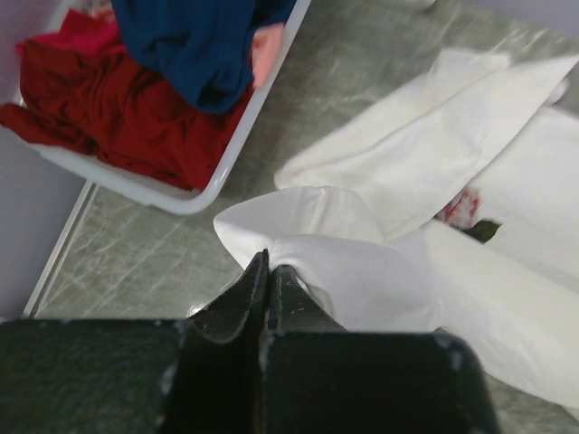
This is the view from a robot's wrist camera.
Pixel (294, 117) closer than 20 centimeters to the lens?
No

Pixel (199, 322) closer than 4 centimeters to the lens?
No

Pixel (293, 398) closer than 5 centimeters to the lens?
Yes

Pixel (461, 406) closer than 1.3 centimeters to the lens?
No

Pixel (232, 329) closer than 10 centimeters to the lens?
Yes

